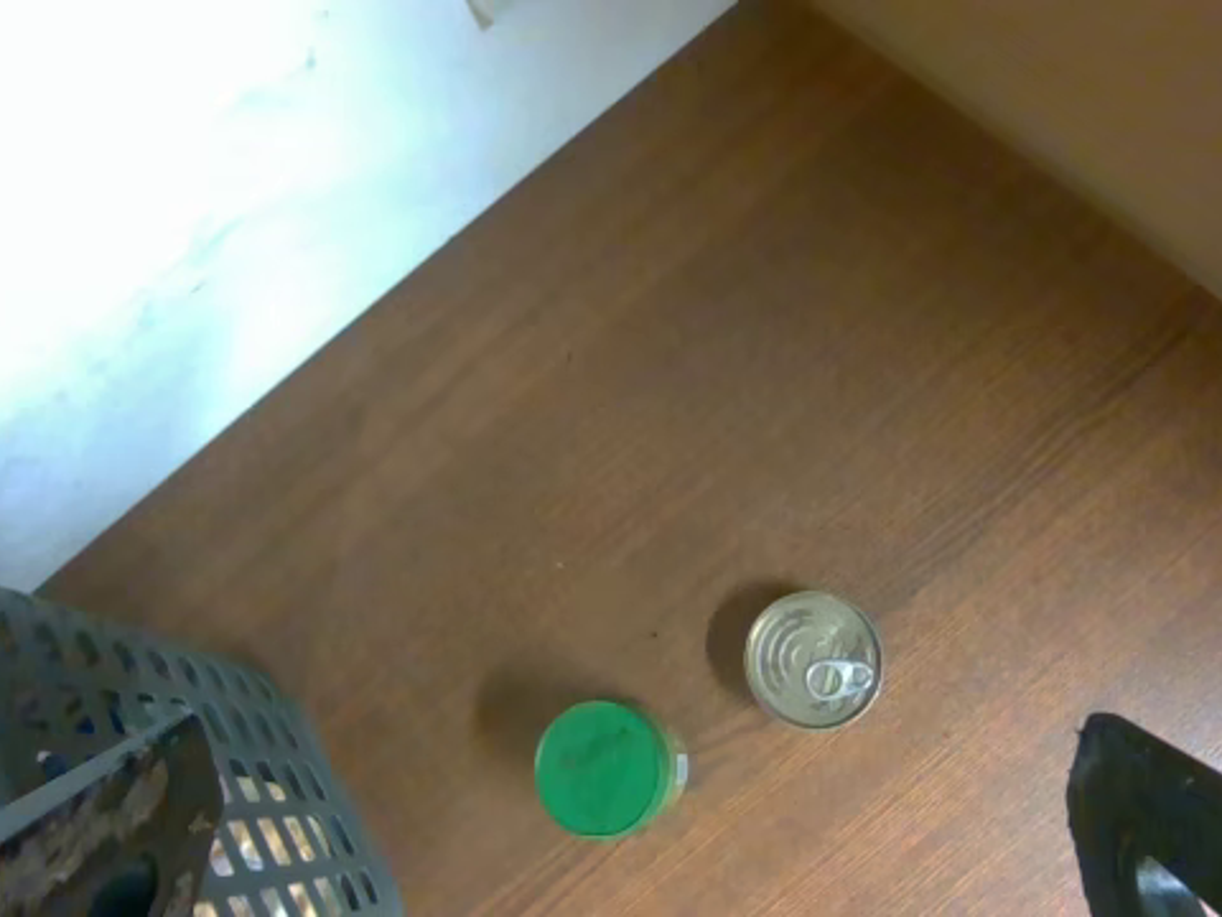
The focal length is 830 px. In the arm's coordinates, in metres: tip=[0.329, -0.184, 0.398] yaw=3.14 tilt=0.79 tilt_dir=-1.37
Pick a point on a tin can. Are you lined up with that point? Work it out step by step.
Tin can: at (813, 638)
Where the gripper would land, going straight down: (794, 748)
Error right in the picture ≈ 0.015 m
Error up in the picture ≈ 0.059 m
Picture right, in the arm's axes = (cos(yaw), sin(yaw)) = (cos(3.14), sin(3.14)) = (-1.000, 0.002)
Picture up, in the arm's axes = (-sin(yaw), cos(yaw)) = (-0.002, -1.000)
Move = error right * picture right + error up * picture up = 0.015 * (-1.000, 0.002) + 0.059 * (-0.002, -1.000) = (-0.015, -0.059) m
Goal = tip + move = (0.329, -0.184) + (-0.015, -0.059) = (0.314, -0.243) m
Distance to move = sqrt((-0.015)^2 + (-0.059)^2) = 0.061 m
Lined up (within 0.02 m)? 0.061 >= 0.02, so no
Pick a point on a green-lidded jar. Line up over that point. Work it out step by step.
Green-lidded jar: at (609, 765)
Where the gripper would land, going straight down: (794, 748)
Error right in the picture ≈ -0.088 m
Error up in the picture ≈ -0.008 m
Picture right, in the arm's axes = (cos(yaw), sin(yaw)) = (cos(3.14), sin(3.14)) = (-1.000, 0.002)
Picture up, in the arm's axes = (-sin(yaw), cos(yaw)) = (-0.002, -1.000)
Move = error right * picture right + error up * picture up = -0.088 * (-1.000, 0.002) + (-0.008) * (-0.002, -1.000) = (0.088, 0.008) m
Goal = tip + move = (0.329, -0.184) + (0.088, 0.008) = (0.417, -0.176) m
Distance to move = sqrt(0.088^2 + 0.008^2) = 0.088 m
Lined up already (within 0.02 m)? 0.088 >= 0.02, so no
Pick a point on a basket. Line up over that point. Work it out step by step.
Basket: at (3, 686)
Where the gripper would land, going straight down: (794, 748)
Error right in the picture ≈ -0.267 m
Error up in the picture ≈ 0.020 m
Picture right, in the arm's axes = (cos(yaw), sin(yaw)) = (cos(3.14), sin(3.14)) = (-1.000, 0.002)
Picture up, in the arm's axes = (-sin(yaw), cos(yaw)) = (-0.002, -1.000)
Move = error right * picture right + error up * picture up = -0.267 * (-1.000, 0.002) + 0.020 * (-0.002, -1.000) = (0.267, -0.021) m
Goal = tip + move = (0.329, -0.184) + (0.267, -0.021) = (0.596, -0.205) m
Distance to move = sqrt(0.267^2 + (-0.021)^2) = 0.268 m
Lined up already (within 0.02 m)? 0.268 >= 0.02, so no
